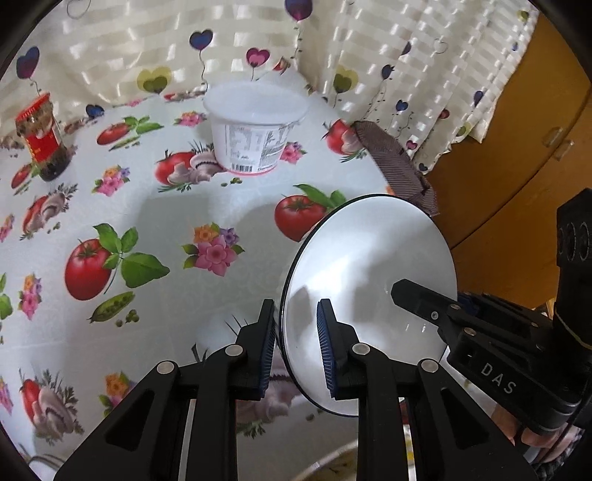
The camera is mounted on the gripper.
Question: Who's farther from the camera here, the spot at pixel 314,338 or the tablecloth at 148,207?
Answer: the tablecloth at 148,207

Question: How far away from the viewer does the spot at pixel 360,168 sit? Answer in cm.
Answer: 29.8 centimetres

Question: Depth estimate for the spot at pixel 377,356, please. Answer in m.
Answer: 0.072 metres

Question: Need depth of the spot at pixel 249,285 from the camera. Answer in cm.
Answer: 19.9 centimetres

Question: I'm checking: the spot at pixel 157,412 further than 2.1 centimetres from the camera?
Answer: yes

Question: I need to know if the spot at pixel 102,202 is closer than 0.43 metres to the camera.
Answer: yes

